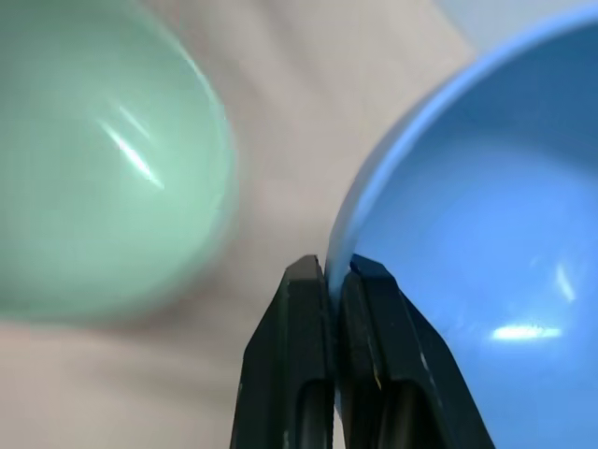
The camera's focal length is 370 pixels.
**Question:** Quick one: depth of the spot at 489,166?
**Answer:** 4.7 inches

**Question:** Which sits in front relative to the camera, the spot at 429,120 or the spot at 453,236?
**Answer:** the spot at 429,120

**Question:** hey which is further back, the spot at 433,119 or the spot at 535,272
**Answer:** the spot at 535,272

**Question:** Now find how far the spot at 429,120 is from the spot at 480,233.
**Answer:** 2.8 inches

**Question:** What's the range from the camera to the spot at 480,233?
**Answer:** 4.9 inches

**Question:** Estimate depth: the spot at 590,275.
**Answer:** 5.1 inches

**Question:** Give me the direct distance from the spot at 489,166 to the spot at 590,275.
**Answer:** 2.2 inches

